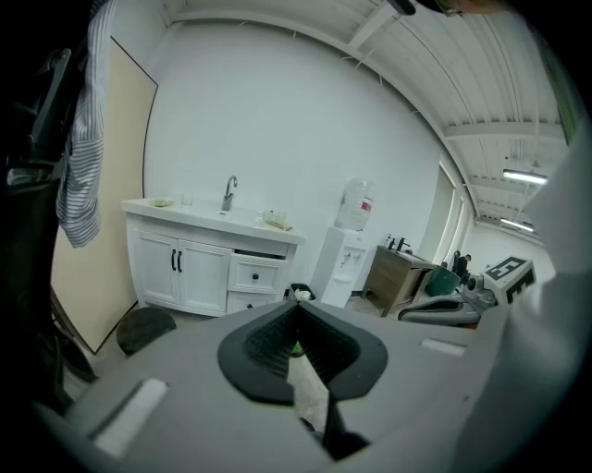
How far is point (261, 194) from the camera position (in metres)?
1.06

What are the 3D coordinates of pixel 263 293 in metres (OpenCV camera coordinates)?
(-0.183, 0.324, 0.736)

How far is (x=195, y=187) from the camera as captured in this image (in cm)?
90.6

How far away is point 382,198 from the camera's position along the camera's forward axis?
54.27 inches

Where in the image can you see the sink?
(235, 219)

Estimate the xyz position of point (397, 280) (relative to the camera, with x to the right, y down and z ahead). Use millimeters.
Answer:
(1082, 481, 1263)

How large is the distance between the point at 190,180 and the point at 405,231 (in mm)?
2479

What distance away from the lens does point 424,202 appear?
1631mm

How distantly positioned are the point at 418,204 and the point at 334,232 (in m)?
1.54

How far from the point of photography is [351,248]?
42.96 inches

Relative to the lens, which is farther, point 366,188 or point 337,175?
point 337,175

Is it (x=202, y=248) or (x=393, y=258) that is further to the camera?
(x=393, y=258)

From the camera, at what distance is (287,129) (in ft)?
3.15

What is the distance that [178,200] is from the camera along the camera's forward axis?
0.85m

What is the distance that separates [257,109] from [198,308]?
58.18 inches

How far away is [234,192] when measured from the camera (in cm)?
100.3

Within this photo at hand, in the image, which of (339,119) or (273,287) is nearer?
(273,287)

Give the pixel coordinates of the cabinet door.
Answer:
(205,277)

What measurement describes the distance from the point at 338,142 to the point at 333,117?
0.800 ft
